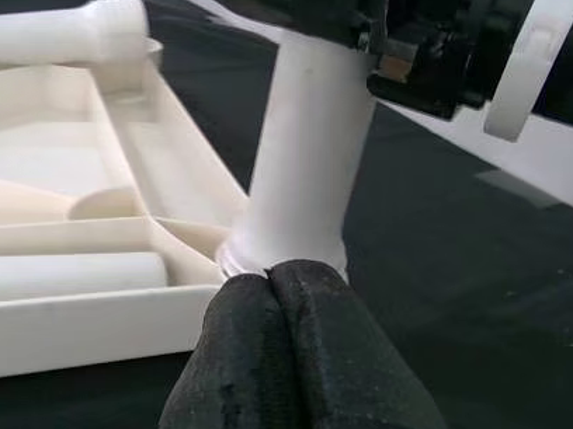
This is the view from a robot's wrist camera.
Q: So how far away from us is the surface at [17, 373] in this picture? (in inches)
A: 8.1 in.
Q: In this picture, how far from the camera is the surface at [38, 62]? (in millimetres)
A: 406 mm.
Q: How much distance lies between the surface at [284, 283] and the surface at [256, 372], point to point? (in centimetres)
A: 2.1 cm.
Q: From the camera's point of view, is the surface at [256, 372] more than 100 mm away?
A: No.
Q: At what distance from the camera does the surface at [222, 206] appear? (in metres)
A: 0.313 m.
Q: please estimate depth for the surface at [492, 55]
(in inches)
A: 6.1 in.
